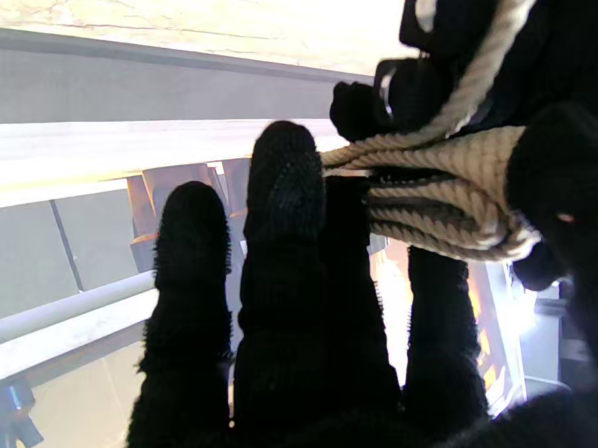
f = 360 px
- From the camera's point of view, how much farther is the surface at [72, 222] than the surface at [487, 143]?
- 27.3cm
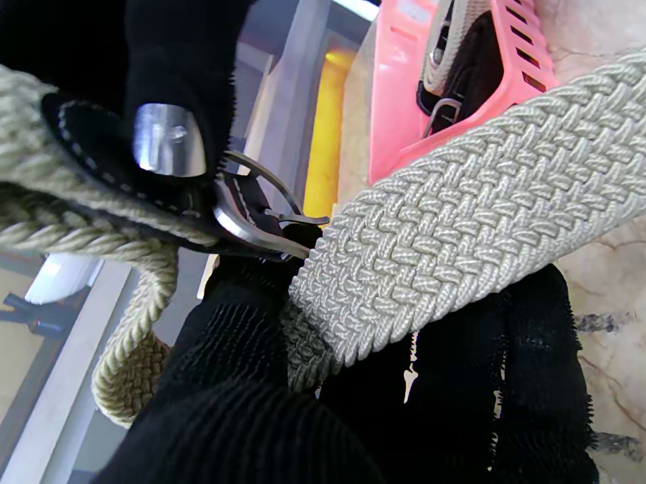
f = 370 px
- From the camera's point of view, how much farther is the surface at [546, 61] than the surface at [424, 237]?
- 15.5cm
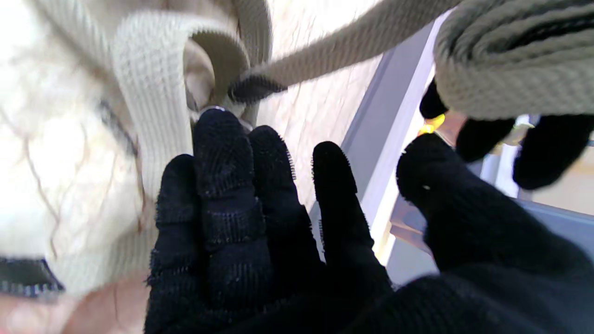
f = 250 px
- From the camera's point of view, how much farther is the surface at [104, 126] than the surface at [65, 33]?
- 2.5cm
